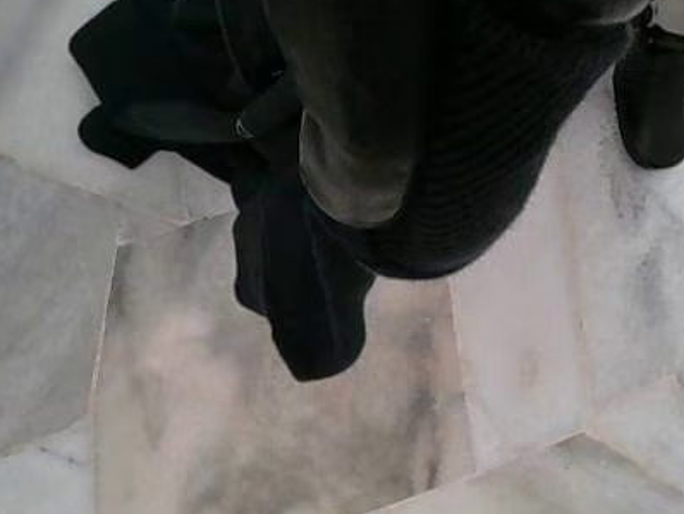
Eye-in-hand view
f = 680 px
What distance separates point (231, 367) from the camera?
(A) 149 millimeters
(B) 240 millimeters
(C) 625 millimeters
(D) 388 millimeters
C
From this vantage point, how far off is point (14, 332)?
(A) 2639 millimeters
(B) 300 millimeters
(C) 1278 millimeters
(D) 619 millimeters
D
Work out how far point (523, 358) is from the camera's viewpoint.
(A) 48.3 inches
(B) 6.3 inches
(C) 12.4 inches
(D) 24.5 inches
D
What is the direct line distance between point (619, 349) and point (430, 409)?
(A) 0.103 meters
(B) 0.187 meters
B
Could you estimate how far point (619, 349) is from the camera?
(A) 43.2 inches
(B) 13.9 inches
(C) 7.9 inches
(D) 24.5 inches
D
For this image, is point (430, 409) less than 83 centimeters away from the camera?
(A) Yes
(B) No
A
